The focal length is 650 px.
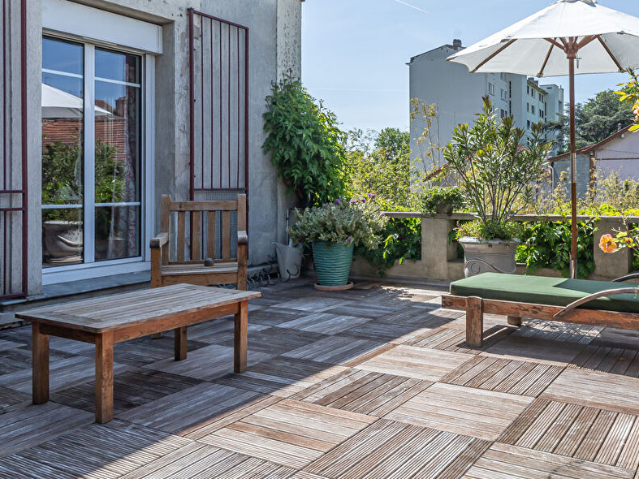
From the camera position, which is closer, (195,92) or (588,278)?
(588,278)

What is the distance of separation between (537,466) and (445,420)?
1.90ft

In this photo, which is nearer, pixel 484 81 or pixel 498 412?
pixel 498 412

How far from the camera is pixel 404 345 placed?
4.15 m

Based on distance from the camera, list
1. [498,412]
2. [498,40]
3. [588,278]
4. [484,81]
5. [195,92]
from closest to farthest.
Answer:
[498,412]
[498,40]
[588,278]
[195,92]
[484,81]

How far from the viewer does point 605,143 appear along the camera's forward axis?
2432 cm

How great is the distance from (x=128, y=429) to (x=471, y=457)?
1407 mm

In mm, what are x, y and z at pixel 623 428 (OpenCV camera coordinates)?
(1267, 790, 2594)

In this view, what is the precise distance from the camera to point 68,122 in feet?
18.4

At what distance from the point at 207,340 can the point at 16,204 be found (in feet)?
5.80

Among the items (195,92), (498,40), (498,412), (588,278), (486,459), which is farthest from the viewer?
(195,92)

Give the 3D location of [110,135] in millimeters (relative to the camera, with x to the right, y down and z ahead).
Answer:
(-1768, -915, 5947)

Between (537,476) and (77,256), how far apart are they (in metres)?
4.48

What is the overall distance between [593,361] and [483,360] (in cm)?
64

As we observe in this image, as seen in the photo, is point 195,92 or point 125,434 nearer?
point 125,434

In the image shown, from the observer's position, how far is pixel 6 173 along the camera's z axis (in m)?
4.93

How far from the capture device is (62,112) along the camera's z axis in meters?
5.55

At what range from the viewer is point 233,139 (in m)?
6.61

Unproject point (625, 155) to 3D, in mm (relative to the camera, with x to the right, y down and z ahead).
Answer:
(12675, -3457, 25204)

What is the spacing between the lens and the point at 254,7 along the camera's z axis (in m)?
6.84

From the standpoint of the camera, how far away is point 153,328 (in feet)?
10.3

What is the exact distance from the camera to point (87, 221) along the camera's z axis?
5.75 m

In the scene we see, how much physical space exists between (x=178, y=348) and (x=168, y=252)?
160cm
